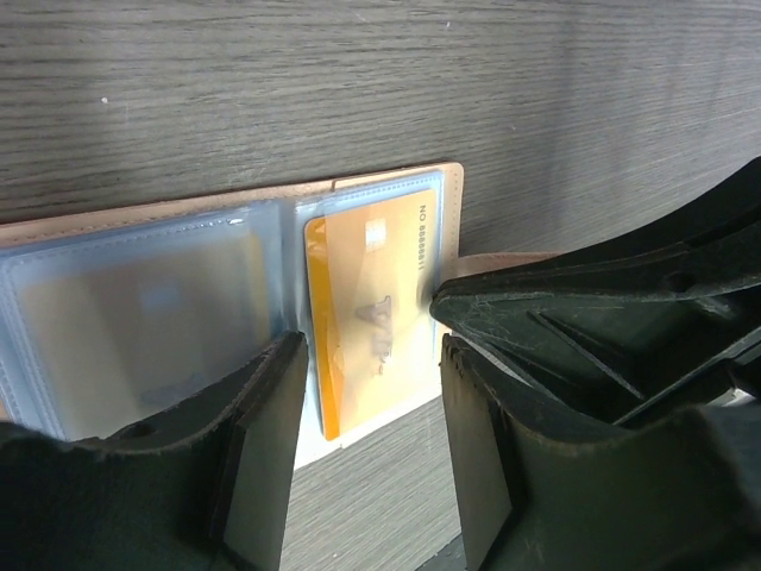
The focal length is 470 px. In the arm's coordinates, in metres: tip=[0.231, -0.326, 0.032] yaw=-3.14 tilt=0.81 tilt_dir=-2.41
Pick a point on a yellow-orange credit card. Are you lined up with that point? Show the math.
Yellow-orange credit card: at (369, 309)
Spot straight below the gripper: (343, 328)
Error right in the image: about 0.010 m
Error up in the image: about 0.004 m
Image right, in the arm's axes = (cos(yaw), sin(yaw)) = (cos(-3.14), sin(-3.14)) = (-1.000, -0.002)
Image up, in the arm's axes = (-sin(yaw), cos(yaw)) = (0.002, -1.000)
Move = error right * image right + error up * image up = 0.010 * (-1.000, -0.002) + 0.004 * (0.002, -1.000) = (-0.010, -0.004) m
Target = tip + move = (0.231, -0.326) + (-0.010, -0.004) = (0.221, -0.330) m
Length of the move = sqrt((-0.010)^2 + (-0.004)^2) = 0.011 m
Lined up (within 0.02 m)? 0.011 < 0.02, so yes
